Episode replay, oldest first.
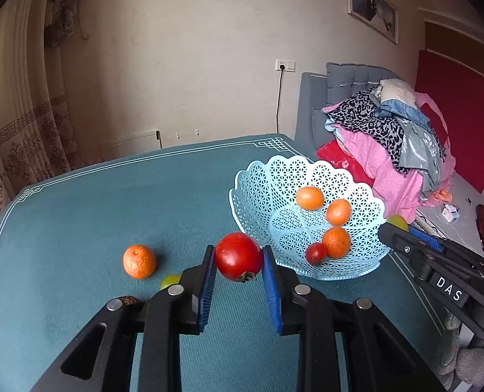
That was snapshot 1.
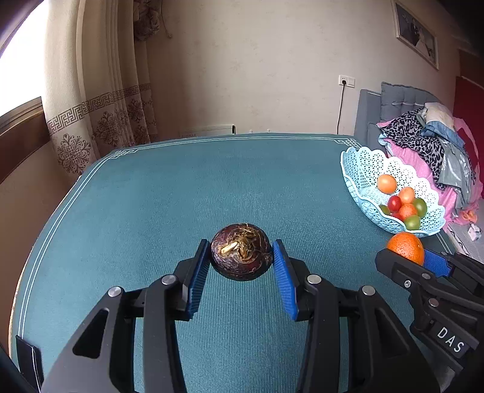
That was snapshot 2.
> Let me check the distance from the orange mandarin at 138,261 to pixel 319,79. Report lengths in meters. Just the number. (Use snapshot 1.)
1.710
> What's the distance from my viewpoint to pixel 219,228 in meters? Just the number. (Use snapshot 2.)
0.237
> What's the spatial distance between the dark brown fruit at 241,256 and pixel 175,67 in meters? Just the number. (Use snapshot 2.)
1.394
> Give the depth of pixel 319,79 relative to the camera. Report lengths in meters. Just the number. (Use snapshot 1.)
1.361
